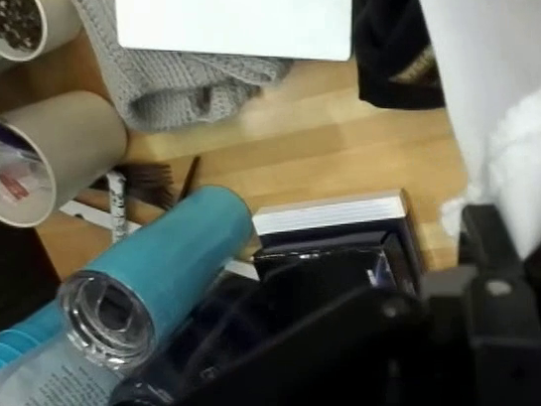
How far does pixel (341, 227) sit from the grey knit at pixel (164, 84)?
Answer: 19.2cm
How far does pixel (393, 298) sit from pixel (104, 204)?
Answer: 66.4cm
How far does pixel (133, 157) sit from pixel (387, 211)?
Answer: 26.4cm
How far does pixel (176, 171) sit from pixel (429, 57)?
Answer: 39.3cm
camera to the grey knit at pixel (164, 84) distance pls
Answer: 62.9cm
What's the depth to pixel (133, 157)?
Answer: 72.3cm
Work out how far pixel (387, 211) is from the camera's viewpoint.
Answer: 59.8cm
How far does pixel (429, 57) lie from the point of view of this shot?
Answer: 35.1cm
